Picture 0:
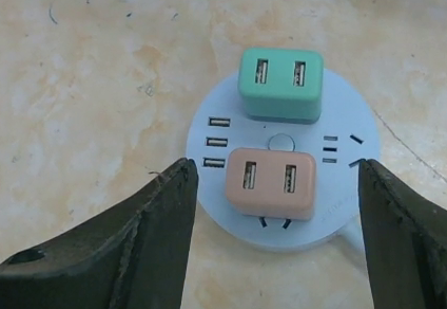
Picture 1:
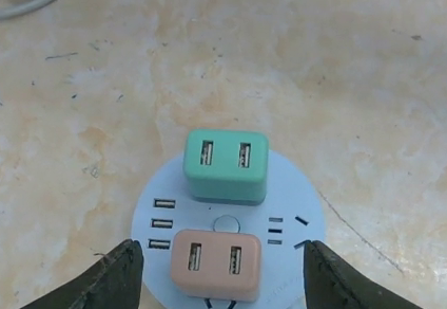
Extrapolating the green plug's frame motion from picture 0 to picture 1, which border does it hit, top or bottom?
bottom
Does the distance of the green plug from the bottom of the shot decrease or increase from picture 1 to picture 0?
increase
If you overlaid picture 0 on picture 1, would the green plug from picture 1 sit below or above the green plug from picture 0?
below
